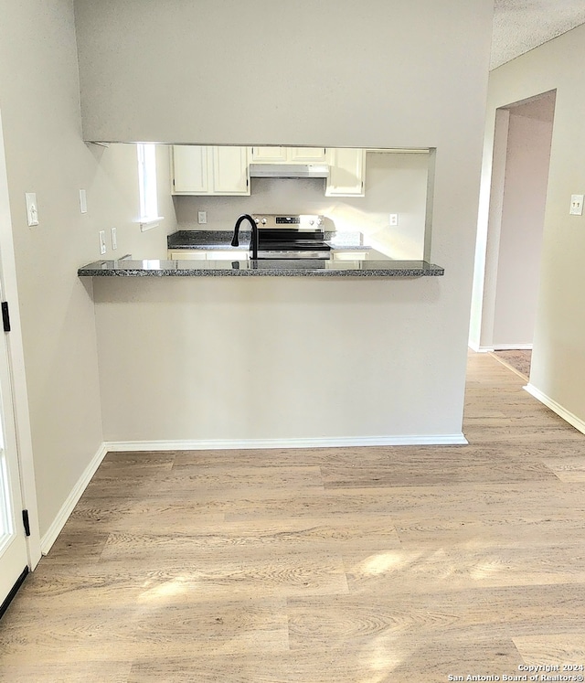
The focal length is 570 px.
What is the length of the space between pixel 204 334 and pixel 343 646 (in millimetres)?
1772

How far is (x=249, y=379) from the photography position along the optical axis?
3.21m

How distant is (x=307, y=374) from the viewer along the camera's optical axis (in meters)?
3.23

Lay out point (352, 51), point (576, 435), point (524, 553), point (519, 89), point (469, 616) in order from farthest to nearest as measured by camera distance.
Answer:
point (519, 89) > point (576, 435) > point (352, 51) > point (524, 553) > point (469, 616)

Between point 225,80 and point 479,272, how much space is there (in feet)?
10.5

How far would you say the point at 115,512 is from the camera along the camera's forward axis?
2.61 m

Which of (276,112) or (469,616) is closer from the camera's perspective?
(469,616)

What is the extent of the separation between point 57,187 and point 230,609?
5.99 ft

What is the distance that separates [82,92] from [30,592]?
2.22 m

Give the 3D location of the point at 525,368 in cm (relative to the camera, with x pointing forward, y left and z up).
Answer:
(479, -194, -23)

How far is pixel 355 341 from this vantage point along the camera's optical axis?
321 centimetres

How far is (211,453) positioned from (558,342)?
2426mm

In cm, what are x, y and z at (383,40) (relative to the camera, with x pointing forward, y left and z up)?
(285, -45, 149)

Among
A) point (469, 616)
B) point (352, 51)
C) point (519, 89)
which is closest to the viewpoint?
point (469, 616)

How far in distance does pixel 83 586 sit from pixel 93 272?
1418 millimetres

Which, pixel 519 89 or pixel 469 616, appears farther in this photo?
pixel 519 89

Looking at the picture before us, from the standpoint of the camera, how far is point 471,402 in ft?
13.3

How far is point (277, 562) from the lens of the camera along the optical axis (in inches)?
89.0

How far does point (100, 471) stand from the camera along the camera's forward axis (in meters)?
3.00

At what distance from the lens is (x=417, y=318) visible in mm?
3217

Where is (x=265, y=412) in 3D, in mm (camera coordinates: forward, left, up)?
(3256, 153, -404)

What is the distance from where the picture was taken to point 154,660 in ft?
5.81
